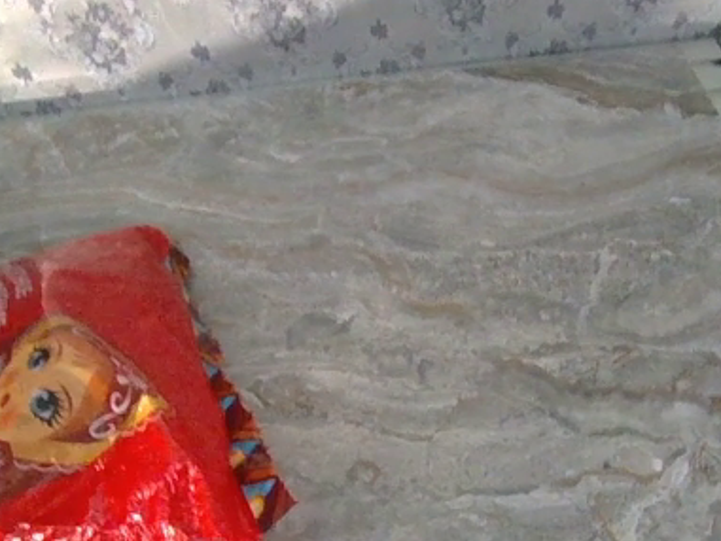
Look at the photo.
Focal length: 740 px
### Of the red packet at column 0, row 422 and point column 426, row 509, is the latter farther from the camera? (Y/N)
Y

